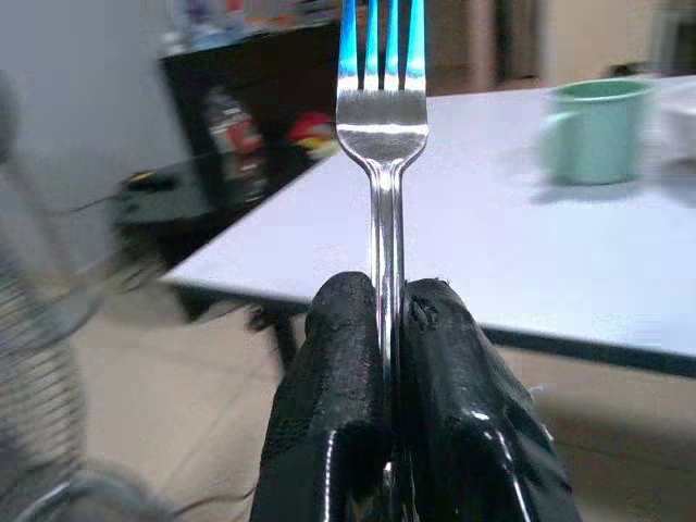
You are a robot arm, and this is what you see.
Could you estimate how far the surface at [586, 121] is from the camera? 37.6 cm
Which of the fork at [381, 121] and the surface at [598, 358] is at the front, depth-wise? the fork at [381, 121]
